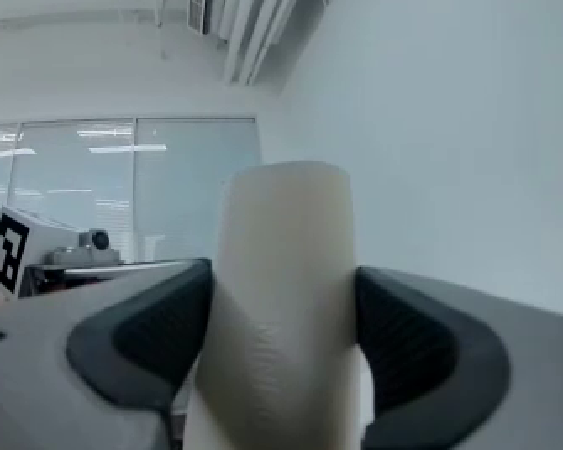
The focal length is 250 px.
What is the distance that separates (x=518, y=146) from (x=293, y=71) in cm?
183.8

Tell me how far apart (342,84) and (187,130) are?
1368 millimetres

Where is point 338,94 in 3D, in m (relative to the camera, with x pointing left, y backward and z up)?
(-0.361, -1.417, 0.801)

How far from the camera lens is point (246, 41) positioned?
172.2 cm

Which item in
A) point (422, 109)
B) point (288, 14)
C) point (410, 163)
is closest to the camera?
point (422, 109)

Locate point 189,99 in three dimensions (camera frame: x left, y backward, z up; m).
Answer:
(0.852, -2.016, 1.073)

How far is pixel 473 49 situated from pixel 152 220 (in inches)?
87.24

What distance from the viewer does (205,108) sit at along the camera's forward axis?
205.8 centimetres

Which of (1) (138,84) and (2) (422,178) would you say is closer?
(2) (422,178)

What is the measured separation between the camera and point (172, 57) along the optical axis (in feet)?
6.48

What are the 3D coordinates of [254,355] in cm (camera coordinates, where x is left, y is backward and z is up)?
(1.1, -10.6, -5.4)

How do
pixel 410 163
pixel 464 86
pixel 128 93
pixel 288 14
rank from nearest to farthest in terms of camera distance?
1. pixel 464 86
2. pixel 410 163
3. pixel 288 14
4. pixel 128 93

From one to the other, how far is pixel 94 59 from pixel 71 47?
13.38 inches

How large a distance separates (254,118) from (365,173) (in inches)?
50.88

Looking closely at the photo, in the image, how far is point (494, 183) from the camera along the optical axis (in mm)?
701

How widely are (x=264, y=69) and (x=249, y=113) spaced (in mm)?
549

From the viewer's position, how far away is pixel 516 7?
398 millimetres

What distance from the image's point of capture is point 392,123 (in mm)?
1073

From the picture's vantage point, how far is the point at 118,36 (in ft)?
5.94

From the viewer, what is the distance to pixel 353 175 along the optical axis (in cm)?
146.4

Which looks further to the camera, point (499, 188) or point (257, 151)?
point (257, 151)

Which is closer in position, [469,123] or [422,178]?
[469,123]

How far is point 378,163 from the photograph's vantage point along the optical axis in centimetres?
123.9
